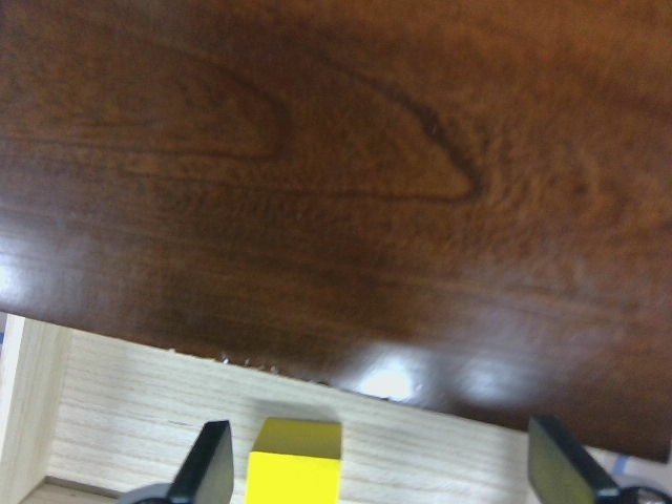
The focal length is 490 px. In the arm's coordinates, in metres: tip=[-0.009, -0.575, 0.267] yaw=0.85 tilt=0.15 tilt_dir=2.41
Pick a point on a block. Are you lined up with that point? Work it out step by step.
Block: pixel (295, 457)
Going straight down, the gripper lands at: (367, 387)
Offset right in the picture ≈ -0.038 m
Offset up in the picture ≈ -0.045 m
Picture right, in the arm's axes = (cos(yaw), sin(yaw)) = (cos(0.85), sin(0.85)) = (0.660, 0.751)
Picture up, in the arm's axes = (-sin(yaw), cos(yaw)) = (-0.751, 0.660)
Move = offset right × picture right + offset up × picture up = -0.038 × (0.660, 0.751) + (-0.045) × (-0.751, 0.660) = (0.009, -0.058) m
New position = tip + move = (-0.009, -0.575) + (0.009, -0.058) = (0.000, -0.633) m
Distance to move = √(0.009² + (-0.058)²) = 0.059 m
Lined up (within 0.02 m)? 0.059 ≥ 0.02, so no
